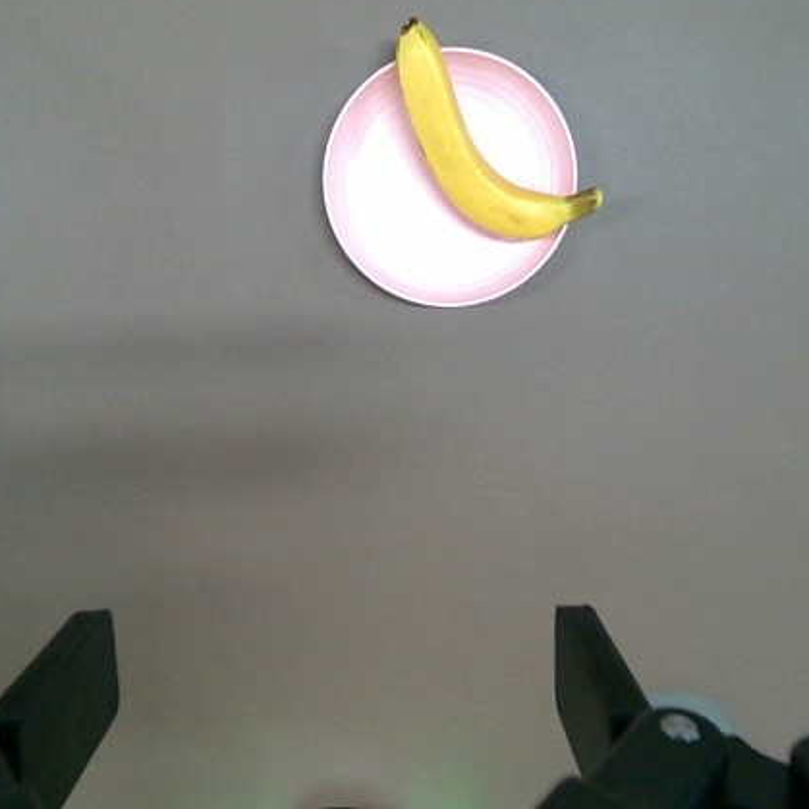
how far till the fingertips are even with the banana
A. 0.210 m
B. 0.053 m
C. 0.417 m
D. 0.106 m
-> C
Shift the hand to face the banana: how much over and up or down?
A. left: 0.114 m, then down: 0.116 m
B. right: 0.114 m, then down: 0.116 m
C. left: 0.114 m, then up: 0.116 m
D. right: 0.114 m, then up: 0.116 m
-> D
